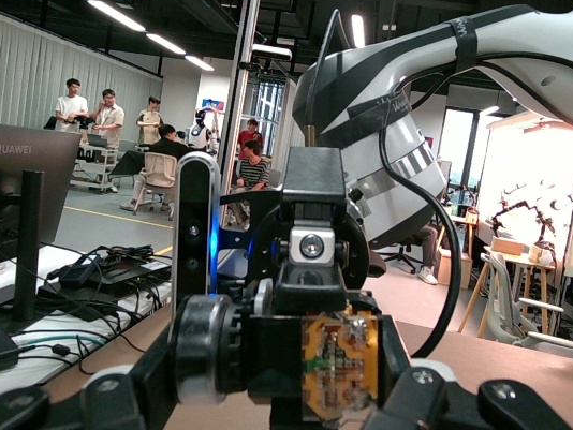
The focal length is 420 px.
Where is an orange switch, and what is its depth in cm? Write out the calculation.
Location: (337, 360)
Edges: (303, 364), (378, 364)
Size in the image = 378 - 303 = 75 px
Actual size: about 2.3 cm
Depth = focal length * actual size / size in the image = 420 * 2.3 / 75 = 12.9 cm
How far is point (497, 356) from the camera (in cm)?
118.4
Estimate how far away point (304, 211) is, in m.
0.182
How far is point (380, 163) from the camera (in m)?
0.391
